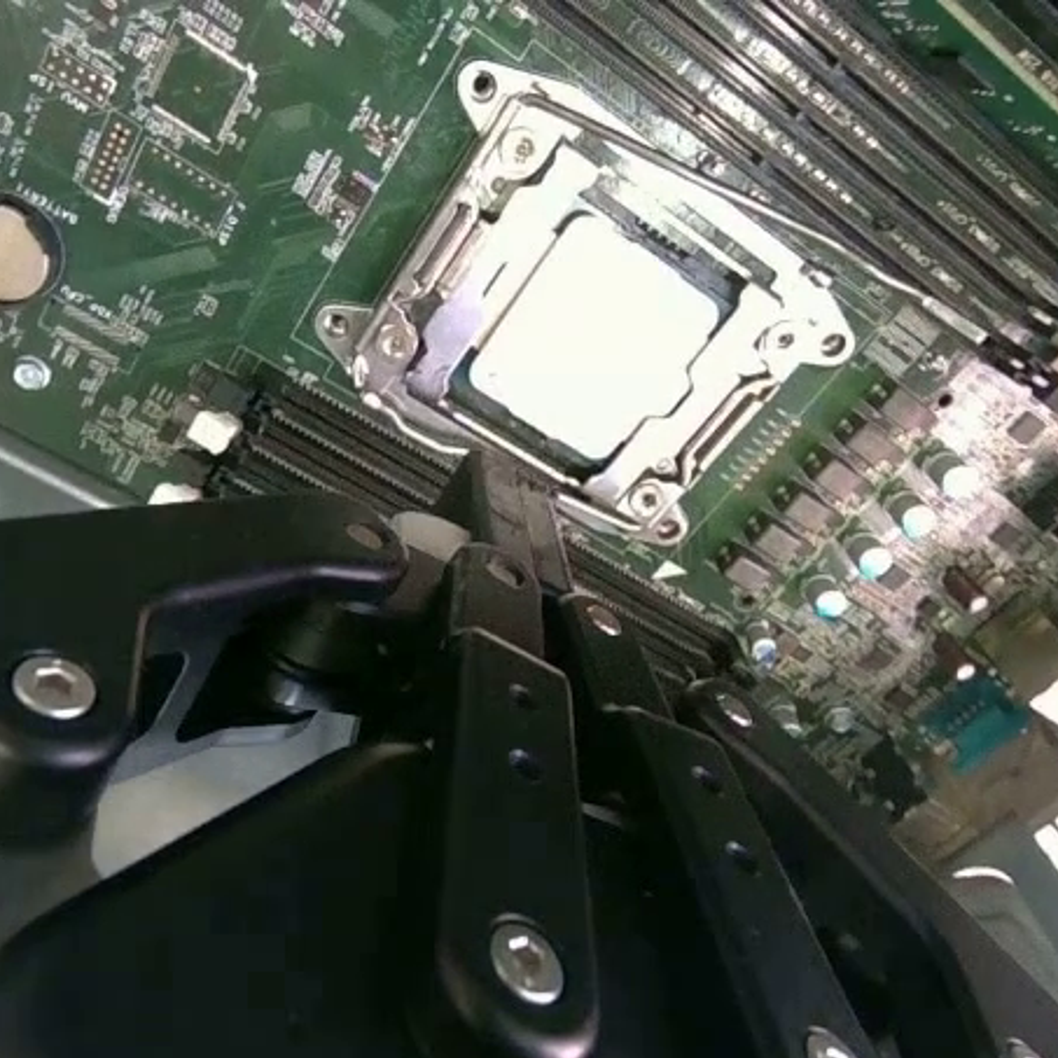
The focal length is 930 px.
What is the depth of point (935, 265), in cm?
19.7
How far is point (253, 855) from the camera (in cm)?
6.9
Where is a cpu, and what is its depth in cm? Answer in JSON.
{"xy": [606, 330], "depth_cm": 19.6}
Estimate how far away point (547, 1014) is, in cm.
6.0
